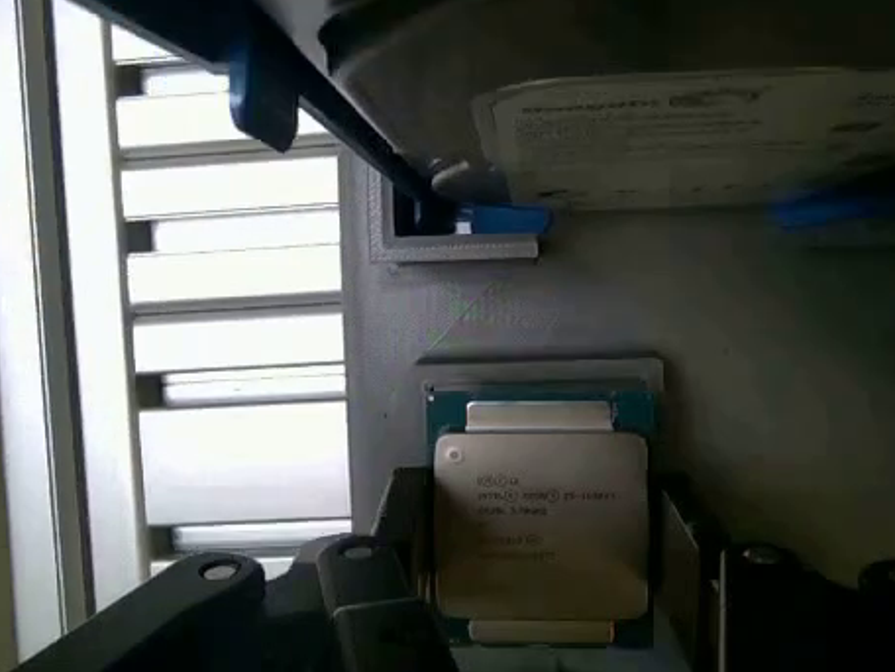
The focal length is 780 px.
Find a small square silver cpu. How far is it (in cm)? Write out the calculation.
Pixel: (540, 511)
Endpoints: (541, 433), (541, 621)
Apparent size = 621 - 433 = 188 px
Actual size ≈ 3.4 cm
Distance = focal length × actual size / apparent size = 780 × 3.4 / 188 = 14.1 cm
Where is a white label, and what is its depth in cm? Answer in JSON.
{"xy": [697, 138], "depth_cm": 9.3}
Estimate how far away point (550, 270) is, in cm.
18.5
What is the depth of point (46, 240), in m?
0.199
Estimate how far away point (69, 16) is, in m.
0.197
